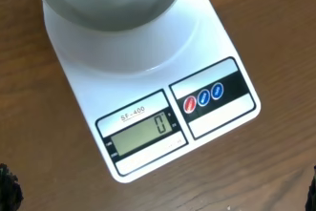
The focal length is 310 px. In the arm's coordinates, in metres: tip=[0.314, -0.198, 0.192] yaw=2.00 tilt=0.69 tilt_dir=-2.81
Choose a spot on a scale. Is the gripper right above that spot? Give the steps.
Scale: pixel (135, 75)
Going straight down, the gripper lands at: (145, 164)
Error right in the image ≈ -0.012 m
Error up in the image ≈ 0.076 m
Image right, in the arm's axes = (cos(yaw), sin(yaw)) = (cos(2.00), sin(2.00)) = (-0.416, 0.909)
Image up, in the arm's axes = (-sin(yaw), cos(yaw)) = (-0.909, -0.416)
Move = error right × image right + error up × image up = -0.012 × (-0.416, 0.909) + 0.076 × (-0.909, -0.416) = (-0.064, -0.043) m
Goal = tip + move = (0.314, -0.198) + (-0.064, -0.043) = (0.250, -0.241) m
Length of the move = √((-0.064)² + (-0.043)²) = 0.077 m
Lined up (within 0.02 m)? 0.077 ≥ 0.02, so no
